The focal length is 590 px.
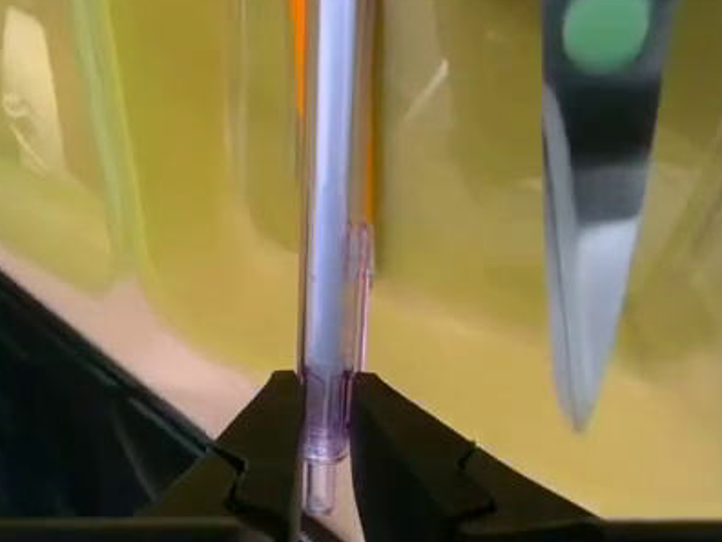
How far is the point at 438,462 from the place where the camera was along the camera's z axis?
0.073m

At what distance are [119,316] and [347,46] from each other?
0.170 meters

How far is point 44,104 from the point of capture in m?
0.169

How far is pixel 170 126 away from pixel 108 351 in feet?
0.409

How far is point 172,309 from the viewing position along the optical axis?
0.650 feet

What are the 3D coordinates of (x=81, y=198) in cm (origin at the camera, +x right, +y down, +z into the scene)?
(-9.3, -2.4, 18.6)

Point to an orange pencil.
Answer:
[296, 37]

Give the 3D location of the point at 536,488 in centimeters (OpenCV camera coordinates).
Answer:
(1.9, 2.4, 6.7)

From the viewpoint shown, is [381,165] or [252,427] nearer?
[252,427]

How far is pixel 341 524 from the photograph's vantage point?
231 millimetres

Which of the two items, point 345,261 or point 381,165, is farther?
point 381,165

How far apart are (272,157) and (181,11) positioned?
0.039 meters

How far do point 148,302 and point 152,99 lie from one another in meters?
0.084

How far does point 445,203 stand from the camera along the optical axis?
13.7 cm

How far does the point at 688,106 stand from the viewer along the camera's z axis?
11.0 centimetres

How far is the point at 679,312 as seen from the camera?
0.434 ft

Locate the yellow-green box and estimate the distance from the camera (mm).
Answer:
(462, 309), 152 mm

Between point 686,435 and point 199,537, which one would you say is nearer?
point 199,537

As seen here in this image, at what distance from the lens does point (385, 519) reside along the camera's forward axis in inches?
3.28
